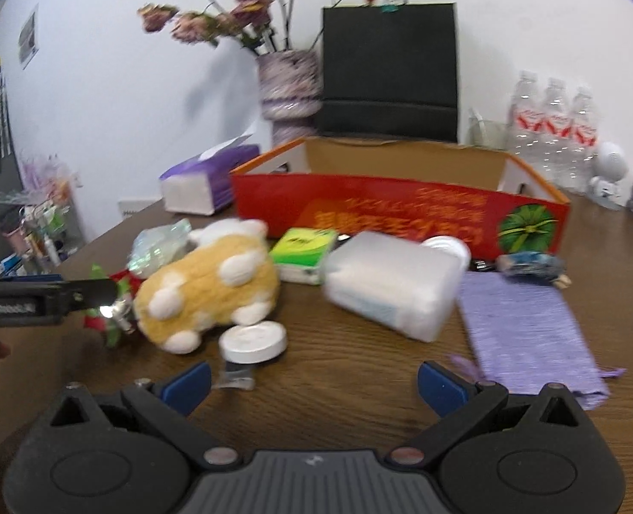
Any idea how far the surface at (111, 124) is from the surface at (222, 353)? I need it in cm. The segment joining the surface at (111, 124) and the surface at (222, 353) has a length of 119.5 cm.
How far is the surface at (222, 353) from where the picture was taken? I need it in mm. From the viewpoint of this photo, the surface at (222, 353) is 198 mm away.
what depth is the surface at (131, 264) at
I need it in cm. The distance from the camera to the surface at (131, 264) is 24.2 cm.
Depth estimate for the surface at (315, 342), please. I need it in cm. The surface at (315, 342) is at a depth of 20.3 cm.
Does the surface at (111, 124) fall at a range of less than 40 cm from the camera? no
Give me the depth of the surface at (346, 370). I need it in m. Measured from the camera, the surface at (346, 370) is 0.181 m away.
